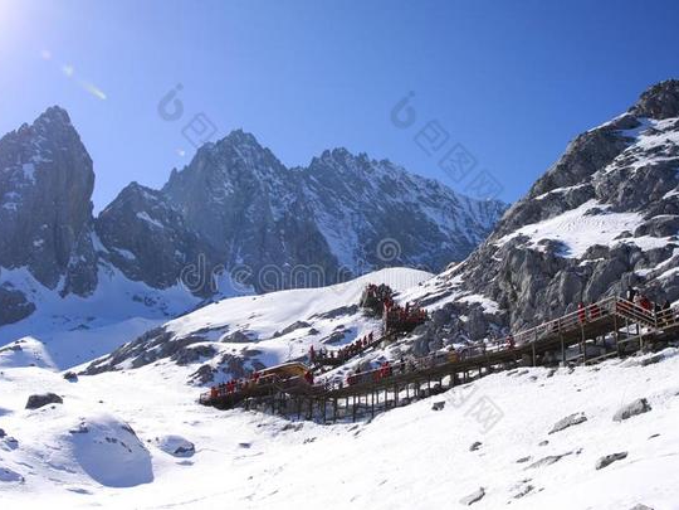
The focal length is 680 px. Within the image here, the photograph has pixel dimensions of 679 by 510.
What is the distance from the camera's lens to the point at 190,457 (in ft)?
140

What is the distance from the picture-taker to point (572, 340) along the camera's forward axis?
38.7m

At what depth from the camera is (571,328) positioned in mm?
37138

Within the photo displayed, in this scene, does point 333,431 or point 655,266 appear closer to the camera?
point 333,431

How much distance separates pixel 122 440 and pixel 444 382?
835 inches

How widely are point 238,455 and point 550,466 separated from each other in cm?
2738

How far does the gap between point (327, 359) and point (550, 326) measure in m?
32.2

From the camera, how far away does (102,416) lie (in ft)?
143

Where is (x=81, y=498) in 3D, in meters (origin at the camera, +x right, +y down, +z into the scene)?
(-12.89, 12.10, 33.81)

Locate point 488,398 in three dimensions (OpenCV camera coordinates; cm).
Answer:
(721, 694, 3325)

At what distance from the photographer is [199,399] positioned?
2364 inches

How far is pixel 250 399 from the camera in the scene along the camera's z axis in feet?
182

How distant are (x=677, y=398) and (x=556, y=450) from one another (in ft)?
14.2

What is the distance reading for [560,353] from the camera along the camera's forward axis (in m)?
40.7

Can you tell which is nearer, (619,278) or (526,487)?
(526,487)

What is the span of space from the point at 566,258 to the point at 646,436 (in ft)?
161

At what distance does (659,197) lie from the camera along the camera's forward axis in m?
74.8

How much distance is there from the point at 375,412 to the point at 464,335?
68.7 ft

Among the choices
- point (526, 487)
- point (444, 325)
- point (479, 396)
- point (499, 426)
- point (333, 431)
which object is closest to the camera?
point (526, 487)

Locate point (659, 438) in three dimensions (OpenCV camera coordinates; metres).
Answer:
(8.11, 4.65, 17.48)

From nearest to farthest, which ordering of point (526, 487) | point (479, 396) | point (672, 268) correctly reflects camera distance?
point (526, 487) → point (479, 396) → point (672, 268)

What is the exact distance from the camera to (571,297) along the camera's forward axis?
60522 millimetres

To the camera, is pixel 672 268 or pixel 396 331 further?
pixel 396 331
